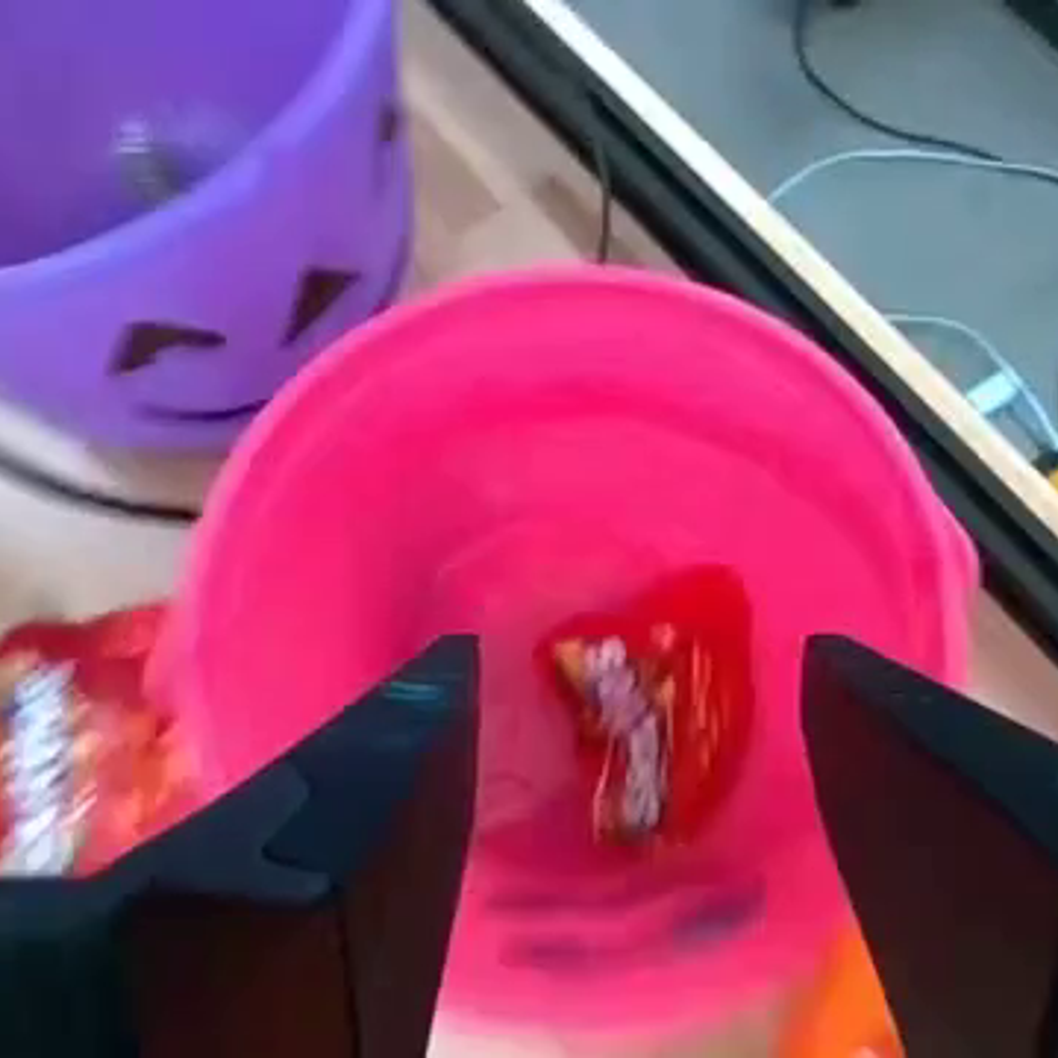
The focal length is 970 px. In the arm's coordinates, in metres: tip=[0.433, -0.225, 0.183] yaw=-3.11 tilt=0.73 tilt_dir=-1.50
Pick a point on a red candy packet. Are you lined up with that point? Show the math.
Red candy packet: pixel (639, 703)
Going straight down, the gripper lands at: (637, 808)
Offset right in the image ≈ 0.001 m
Offset up in the image ≈ 0.027 m
Image right, in the arm's axes = (cos(yaw), sin(yaw)) = (cos(-3.11), sin(-3.11)) = (-1.000, -0.032)
Image up, in the arm's axes = (-sin(yaw), cos(yaw)) = (0.032, -1.000)
Move = offset right * image right + offset up * image up = 0.001 * (-1.000, -0.032) + 0.027 * (0.032, -1.000) = (0.000, -0.027) m
Goal = tip + move = (0.433, -0.225) + (0.000, -0.027) = (0.433, -0.252) m
Distance to move = sqrt(0.000^2 + (-0.027)^2) = 0.027 m
Lined up (within 0.02 m)? 0.027 >= 0.02, so no
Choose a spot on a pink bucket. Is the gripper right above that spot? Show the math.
Pink bucket: pixel (553, 412)
Going straight down, the gripper lands at: (637, 808)
Offset right in the image ≈ -0.021 m
Offset up in the image ≈ 0.091 m
Image right, in the arm's axes = (cos(yaw), sin(yaw)) = (cos(-3.11), sin(-3.11)) = (-1.000, -0.032)
Image up, in the arm's axes = (-sin(yaw), cos(yaw)) = (0.032, -1.000)
Move = offset right * image right + offset up * image up = -0.021 * (-1.000, -0.032) + 0.091 * (0.032, -1.000) = (0.024, -0.090) m
Goal = tip + move = (0.433, -0.225) + (0.024, -0.090) = (0.457, -0.315) m
Distance to move = sqrt(0.024^2 + (-0.090)^2) = 0.093 m
Lined up (within 0.02 m)? 0.093 >= 0.02, so no
